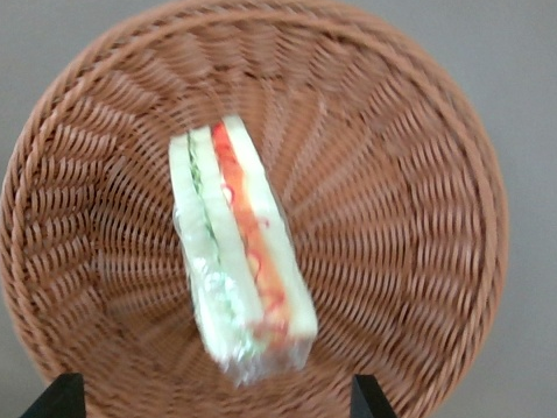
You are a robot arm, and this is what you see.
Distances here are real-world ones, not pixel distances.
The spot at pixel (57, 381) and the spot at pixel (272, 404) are 207 mm apart.
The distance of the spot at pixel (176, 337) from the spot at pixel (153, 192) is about 100 mm.
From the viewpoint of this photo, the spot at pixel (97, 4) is 287 mm away.
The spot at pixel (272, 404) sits 310 mm from the camera.
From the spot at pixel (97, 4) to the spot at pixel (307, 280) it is 223 mm.
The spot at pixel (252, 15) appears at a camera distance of 244 mm.
